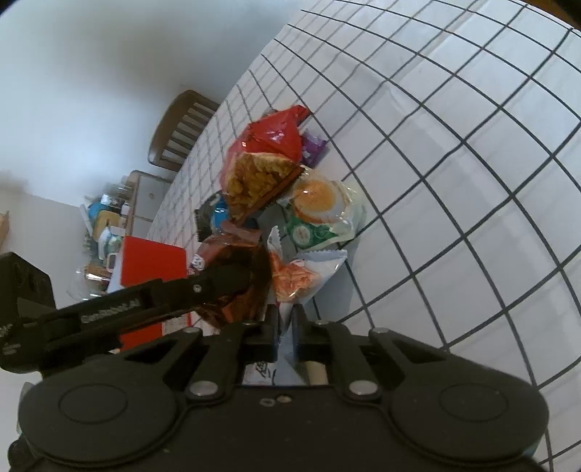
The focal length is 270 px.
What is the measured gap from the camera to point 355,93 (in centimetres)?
20.8

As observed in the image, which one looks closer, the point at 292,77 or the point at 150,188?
the point at 292,77

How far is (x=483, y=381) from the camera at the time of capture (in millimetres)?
49

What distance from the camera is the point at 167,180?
1.24 m

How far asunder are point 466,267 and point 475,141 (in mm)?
76

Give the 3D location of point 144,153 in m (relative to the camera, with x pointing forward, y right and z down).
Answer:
(1.102, -0.661, -0.440)

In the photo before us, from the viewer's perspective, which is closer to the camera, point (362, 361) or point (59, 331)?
point (362, 361)

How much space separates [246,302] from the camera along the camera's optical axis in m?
0.18

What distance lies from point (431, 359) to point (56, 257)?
1.40 metres

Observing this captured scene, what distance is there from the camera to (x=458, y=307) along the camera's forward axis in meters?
0.12

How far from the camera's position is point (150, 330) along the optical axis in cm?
31.1

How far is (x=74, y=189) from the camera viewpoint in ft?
3.51

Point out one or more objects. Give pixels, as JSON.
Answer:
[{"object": "Oreo bag", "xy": [212, 219]}]

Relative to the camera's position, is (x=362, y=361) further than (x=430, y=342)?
No

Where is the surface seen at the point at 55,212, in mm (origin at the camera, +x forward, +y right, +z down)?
(1031, -1201, -183)

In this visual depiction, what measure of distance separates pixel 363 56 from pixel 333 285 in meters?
0.22

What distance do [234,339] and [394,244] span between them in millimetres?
118

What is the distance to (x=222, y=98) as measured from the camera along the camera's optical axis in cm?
101.9
